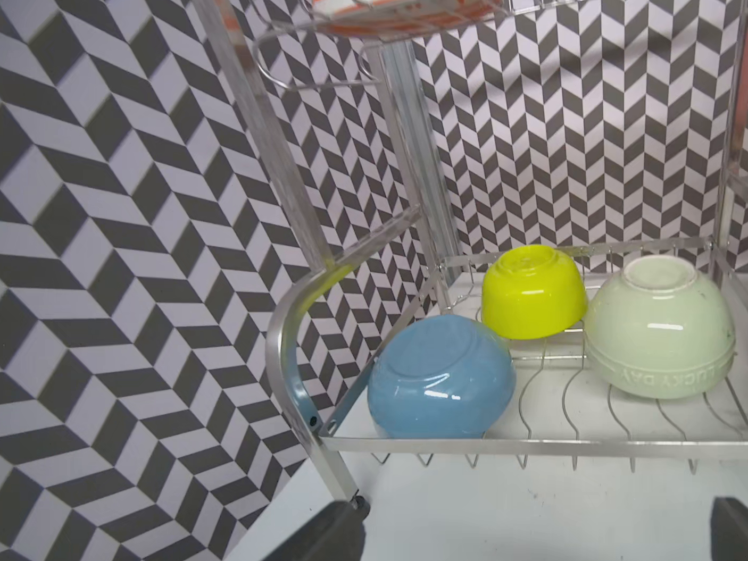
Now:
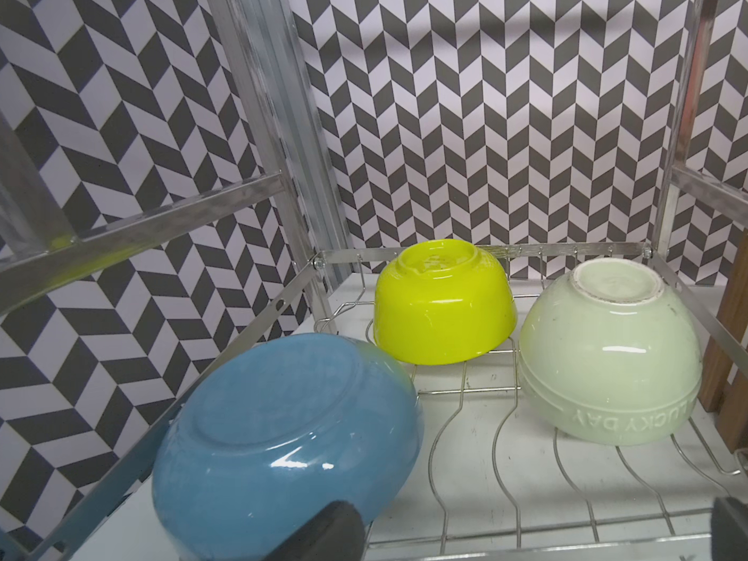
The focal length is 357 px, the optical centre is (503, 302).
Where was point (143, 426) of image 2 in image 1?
[340, 378]
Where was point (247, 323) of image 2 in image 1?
[396, 311]
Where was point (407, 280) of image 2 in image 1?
[504, 277]
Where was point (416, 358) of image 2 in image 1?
[511, 334]
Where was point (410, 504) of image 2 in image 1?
[507, 433]
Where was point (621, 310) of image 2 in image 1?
[660, 296]
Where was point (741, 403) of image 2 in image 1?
out of view
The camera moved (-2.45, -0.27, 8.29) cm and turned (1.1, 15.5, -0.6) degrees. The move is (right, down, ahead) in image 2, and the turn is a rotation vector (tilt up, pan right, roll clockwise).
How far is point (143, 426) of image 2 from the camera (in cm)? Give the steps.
Same point in image 1: (340, 378)
Lens distortion: small, but non-square pixels can throw off triangulation
Estimated depth ~ 27.8 cm
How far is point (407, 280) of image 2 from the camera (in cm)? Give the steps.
Same point in image 1: (504, 277)
Lens distortion: small
With the camera's turn undone = (504, 277) rotated by (-1.1, -15.5, 0.6) degrees = (405, 283)
Shift in y = 283 - 280 = 3 px, too small to triangulate
Estimated depth ~ 27.2 cm
